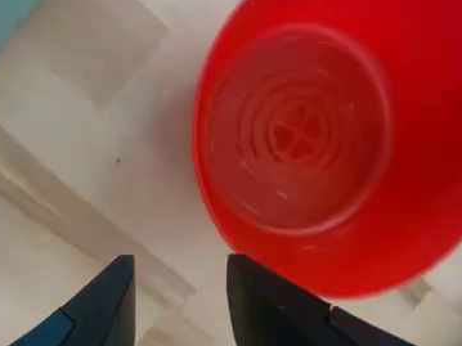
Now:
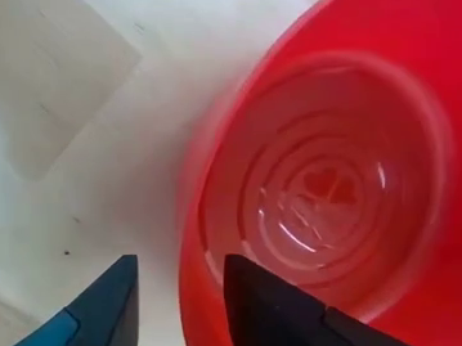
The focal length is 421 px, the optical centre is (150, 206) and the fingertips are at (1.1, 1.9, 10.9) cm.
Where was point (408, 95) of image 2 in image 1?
[353, 55]
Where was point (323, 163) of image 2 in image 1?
[294, 103]
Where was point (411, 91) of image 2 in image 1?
[355, 52]
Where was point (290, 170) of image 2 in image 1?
[270, 108]
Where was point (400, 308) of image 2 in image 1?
[367, 209]
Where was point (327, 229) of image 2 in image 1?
[304, 150]
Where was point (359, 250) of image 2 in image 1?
[330, 166]
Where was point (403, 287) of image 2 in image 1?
[366, 198]
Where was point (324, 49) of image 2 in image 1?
[284, 23]
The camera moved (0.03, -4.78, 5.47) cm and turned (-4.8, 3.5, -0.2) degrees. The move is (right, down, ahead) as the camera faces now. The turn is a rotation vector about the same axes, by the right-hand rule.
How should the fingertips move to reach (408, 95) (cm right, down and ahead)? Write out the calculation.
Same point in image 1: (353, 55)
Lens distortion: small
Without the rotation = (353, 55) rotated by (4.8, -3.5, 0.2) degrees = (329, 19)
Parallax in x = 329 - 408 = -79 px
Pixels from centre = 329 - 150 = 179 px
Depth = (focal length * move right - pixels from centre * move ahead) / parallax = (421 * 0.03 - 179 * 5.47) / (-79) = (12.63 - 979.13) / (-79) = -966.5 / (-79) = 12.2 cm
Right of the camera = (x - centre x) * depth / focal length = (408 - 150) * 12.2 / 421 = 7.5 cm
Down from the camera = (y - centre y) * depth / focal length = (95 - 206) * 12.2 / 421 = -3.2 cm
Offset = (right, down, depth) - fingertips = (7.5, -3.2, 12.2) - (1.1, 1.9, 10.9) = (6.4, -5.1, 1.3) cm
If I closed now, would that point be between the fingertips? no
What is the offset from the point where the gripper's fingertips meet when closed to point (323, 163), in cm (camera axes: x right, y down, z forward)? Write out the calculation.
Same point in image 1: (294, 103)
Lens distortion: small
Without the rotation = (294, 103) rotated by (4.8, -3.5, 0.2) degrees = (269, 68)
Parallax in y = 68 - 163 = -95 px
Pixels from centre = 68 - 206 = -138 px
Depth = (focal length * move down - pixels from centre * move ahead) / parallax = (421 * (-4.78) - (-138) * 5.47) / (-95) = (-2012.38 - (-754.86)) / (-95) = -1257.52 / (-95) = 13.2 cm
Right of the camera = (x - centre x) * depth / focal length = (323 - 150) * 13.2 / 421 = 5.4 cm
Down from the camera = (y - centre y) * depth / focal length = (163 - 206) * 13.2 / 421 = -1.3 cm
Offset = (right, down, depth) - fingertips = (5.4, -1.3, 13.2) - (1.1, 1.9, 10.9) = (4.3, -3.2, 2.3) cm
If I closed now, would that point be between the fingertips? no
